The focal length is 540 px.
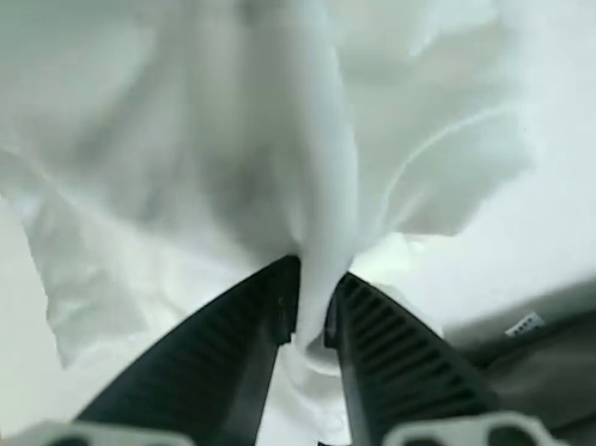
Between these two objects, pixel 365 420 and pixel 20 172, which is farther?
pixel 20 172

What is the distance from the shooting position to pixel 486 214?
177mm

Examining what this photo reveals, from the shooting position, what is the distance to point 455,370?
0.09 meters

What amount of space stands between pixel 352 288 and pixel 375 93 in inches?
2.60

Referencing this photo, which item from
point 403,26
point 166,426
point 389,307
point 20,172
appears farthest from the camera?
point 20,172

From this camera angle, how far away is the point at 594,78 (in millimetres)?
153

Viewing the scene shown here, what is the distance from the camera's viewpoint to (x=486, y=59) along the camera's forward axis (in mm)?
153

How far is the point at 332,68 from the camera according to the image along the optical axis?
0.15 metres

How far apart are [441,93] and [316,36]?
4.1 cm

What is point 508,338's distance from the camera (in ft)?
0.64

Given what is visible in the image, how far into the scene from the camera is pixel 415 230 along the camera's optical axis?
0.574ft

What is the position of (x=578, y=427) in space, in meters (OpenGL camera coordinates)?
(0.101, -0.073, -0.191)

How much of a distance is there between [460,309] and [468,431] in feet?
0.41

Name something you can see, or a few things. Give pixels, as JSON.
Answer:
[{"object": "white shirt", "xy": [244, 92]}]

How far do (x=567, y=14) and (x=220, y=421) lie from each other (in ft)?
0.46

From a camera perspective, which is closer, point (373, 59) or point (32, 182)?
point (373, 59)

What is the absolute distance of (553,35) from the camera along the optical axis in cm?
14.9

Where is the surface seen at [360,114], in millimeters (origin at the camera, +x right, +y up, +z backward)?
(19, 33, -160)
